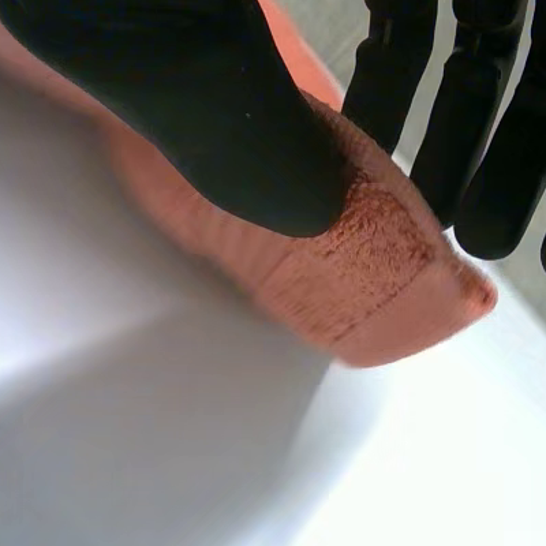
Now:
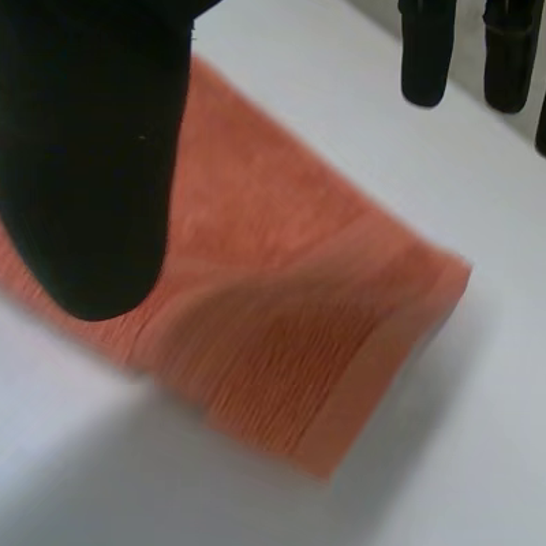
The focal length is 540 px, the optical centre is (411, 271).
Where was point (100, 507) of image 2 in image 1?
out of view
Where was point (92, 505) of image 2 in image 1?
out of view
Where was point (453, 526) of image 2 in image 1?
out of view
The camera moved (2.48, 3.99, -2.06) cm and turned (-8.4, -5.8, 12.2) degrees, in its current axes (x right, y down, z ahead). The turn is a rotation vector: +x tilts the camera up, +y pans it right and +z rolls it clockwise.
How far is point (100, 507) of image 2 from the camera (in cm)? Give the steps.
In image 1: out of view, so can't triangulate
Depth: about 14.9 cm
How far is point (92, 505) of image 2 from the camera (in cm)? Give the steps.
In image 1: out of view, so can't triangulate
Depth: about 14.9 cm
